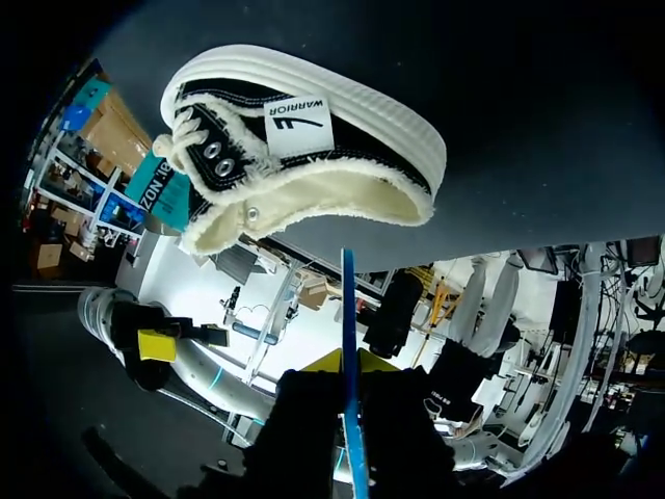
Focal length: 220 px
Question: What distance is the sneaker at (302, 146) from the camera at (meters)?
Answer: 0.10 meters.

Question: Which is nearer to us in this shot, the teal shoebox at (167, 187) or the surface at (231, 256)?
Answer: The teal shoebox at (167, 187).

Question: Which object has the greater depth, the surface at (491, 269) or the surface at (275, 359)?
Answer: The surface at (275, 359).

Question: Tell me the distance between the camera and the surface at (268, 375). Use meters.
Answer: 3.09 meters.

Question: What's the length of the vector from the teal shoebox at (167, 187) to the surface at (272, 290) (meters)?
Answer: 2.85 meters.

